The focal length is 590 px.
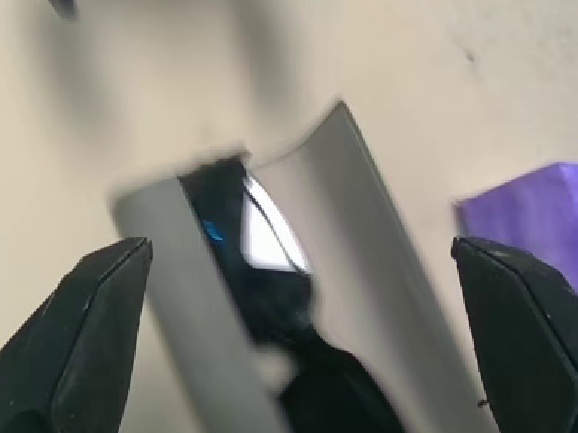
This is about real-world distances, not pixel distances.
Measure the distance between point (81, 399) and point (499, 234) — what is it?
21.6 cm

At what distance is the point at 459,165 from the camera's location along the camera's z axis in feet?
0.989

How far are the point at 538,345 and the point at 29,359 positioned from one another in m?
0.076

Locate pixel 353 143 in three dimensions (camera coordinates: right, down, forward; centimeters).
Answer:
(2.4, -2.7, 21.9)

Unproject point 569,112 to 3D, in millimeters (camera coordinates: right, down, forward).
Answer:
(163, -61, 353)

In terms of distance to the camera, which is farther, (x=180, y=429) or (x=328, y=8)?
(x=328, y=8)

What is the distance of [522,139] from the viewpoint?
0.328m

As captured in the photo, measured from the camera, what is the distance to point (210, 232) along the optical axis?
0.204m

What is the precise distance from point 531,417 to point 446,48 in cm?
26.0

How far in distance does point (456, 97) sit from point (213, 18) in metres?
0.136

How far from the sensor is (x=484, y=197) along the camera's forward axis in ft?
0.885

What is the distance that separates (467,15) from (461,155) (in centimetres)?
8.8

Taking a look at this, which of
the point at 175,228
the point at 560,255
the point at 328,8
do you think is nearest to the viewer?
the point at 175,228

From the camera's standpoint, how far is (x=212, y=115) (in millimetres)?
244

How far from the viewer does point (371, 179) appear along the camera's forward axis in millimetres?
216

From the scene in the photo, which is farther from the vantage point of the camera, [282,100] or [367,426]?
[282,100]

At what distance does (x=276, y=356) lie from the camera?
0.202 m

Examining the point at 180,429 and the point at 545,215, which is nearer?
the point at 180,429

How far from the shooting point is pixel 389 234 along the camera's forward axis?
0.218m

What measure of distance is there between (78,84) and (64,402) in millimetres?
169

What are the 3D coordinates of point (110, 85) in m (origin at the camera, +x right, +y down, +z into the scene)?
(-0.070, -0.052, 0.226)

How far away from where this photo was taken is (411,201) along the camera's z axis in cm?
28.1

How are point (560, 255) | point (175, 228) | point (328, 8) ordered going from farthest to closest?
point (328, 8)
point (560, 255)
point (175, 228)
